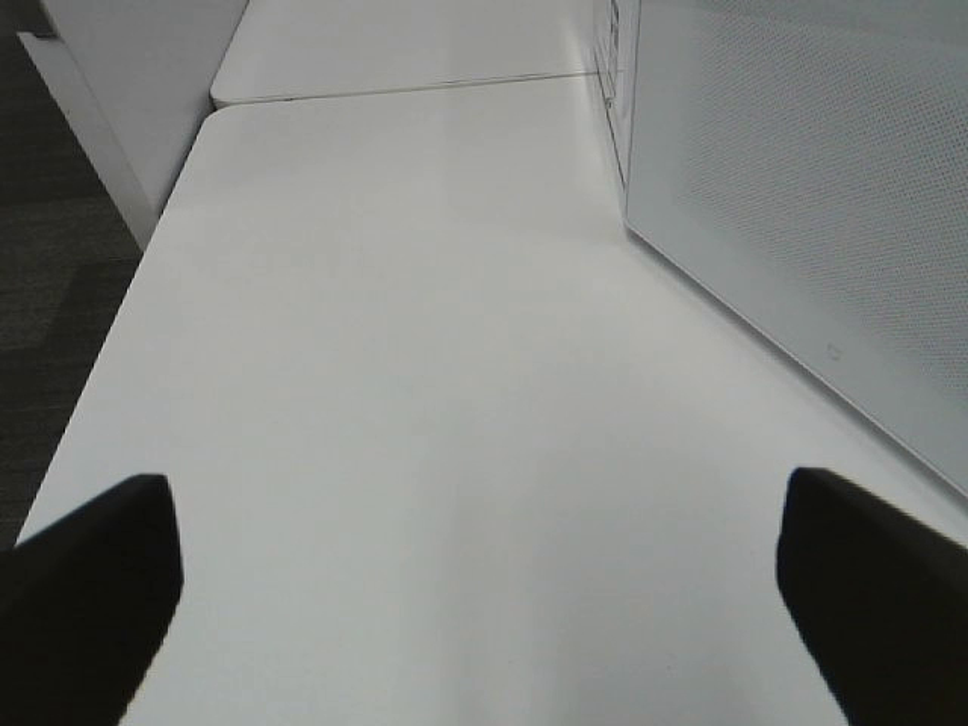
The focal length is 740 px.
Find the left/right offset of the microwave at <803, 197> relative to the tips of the gripper.
Right by 16.5 cm

Tell me whether the jaws would still fall short of the microwave at <803, 197> once pushed 60 cm along their axis. True or false?
False

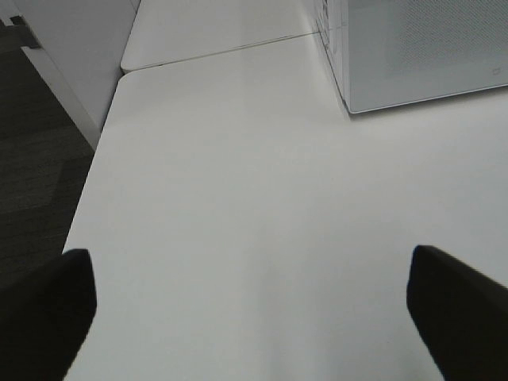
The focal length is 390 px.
Find the left/right offset of the microwave at <421, 55> relative to the tips of the gripper.
Right by 20.3 cm

Tell me whether the jaws would still fall short of the microwave at <421, 55> once pushed 20 cm along their axis. True or false?
True

